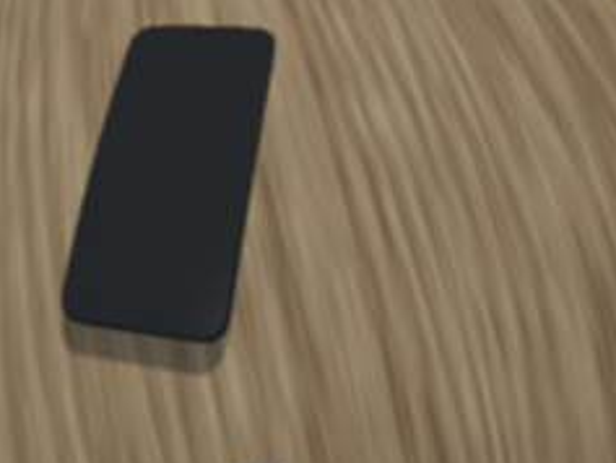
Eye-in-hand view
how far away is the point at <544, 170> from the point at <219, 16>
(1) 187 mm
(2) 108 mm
(1)
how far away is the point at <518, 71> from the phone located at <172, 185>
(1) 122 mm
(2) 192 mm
(2)
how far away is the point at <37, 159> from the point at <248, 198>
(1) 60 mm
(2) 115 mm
(2)
